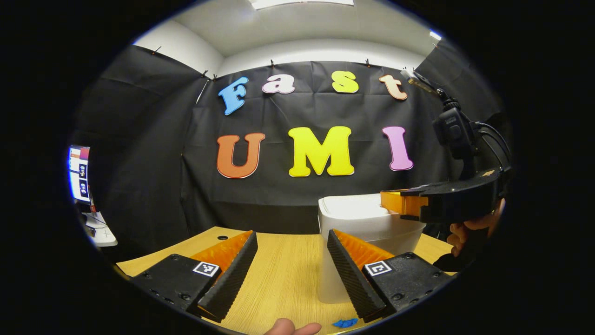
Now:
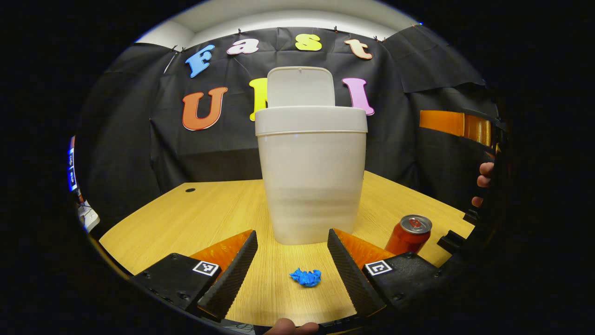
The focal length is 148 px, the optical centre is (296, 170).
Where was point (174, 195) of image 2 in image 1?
[203, 240]
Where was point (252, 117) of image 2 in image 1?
[291, 172]
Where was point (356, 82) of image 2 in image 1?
[395, 131]
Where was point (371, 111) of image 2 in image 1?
[410, 165]
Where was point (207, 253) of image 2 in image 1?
on the gripper
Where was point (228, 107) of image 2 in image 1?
[266, 157]
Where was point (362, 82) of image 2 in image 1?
[401, 130]
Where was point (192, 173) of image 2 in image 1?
[226, 223]
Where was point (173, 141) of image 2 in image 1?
[205, 184]
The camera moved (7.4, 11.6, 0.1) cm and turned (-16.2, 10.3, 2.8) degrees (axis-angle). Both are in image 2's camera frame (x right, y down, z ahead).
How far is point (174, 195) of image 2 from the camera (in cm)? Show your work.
Same point in image 1: (203, 240)
Lens distortion: too large to triangulate
Depth ≈ 49.1 cm
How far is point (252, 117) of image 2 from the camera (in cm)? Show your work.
Same point in image 1: (291, 172)
Lens distortion: too large to triangulate
Depth ≈ 71.1 cm
